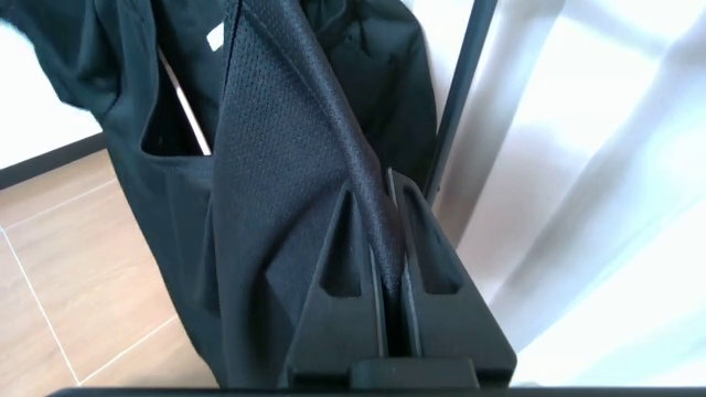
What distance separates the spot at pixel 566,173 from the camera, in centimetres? Approx. 53.2 centimetres.
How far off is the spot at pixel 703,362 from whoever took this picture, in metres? Approx. 0.516 metres.
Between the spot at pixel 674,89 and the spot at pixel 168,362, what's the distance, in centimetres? Approx. 132.5 centimetres.
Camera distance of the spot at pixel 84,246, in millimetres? Approx. 1340 millimetres.
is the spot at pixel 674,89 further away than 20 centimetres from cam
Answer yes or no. Yes.
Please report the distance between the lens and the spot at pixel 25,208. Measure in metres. Approx. 1.425 metres.
